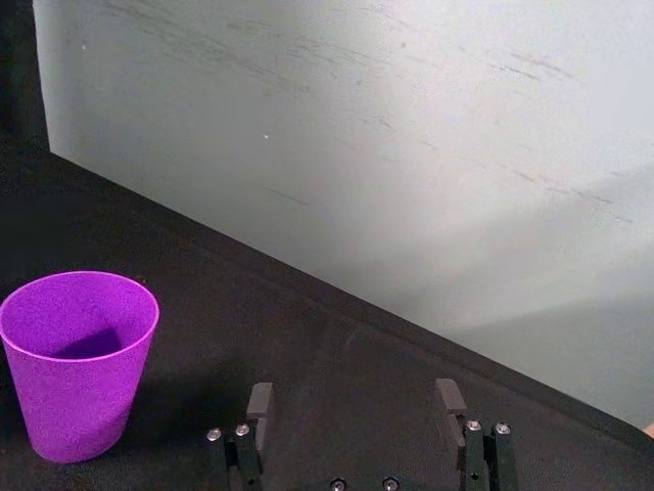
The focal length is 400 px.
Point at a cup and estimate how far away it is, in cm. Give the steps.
Pixel: (78, 327)
Edge pixels: (65, 273), (113, 443)
Size in pixels = √((113 − 65)² + (443 − 273)²) = 177 px
Actual size ≈ 9.5 cm
Distance = focal length × actual size ÷ size in pixels = 400 × 9.5 ÷ 177 = 21.5 cm
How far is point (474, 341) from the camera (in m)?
0.728
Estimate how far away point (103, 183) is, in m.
0.459
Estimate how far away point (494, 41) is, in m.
0.554
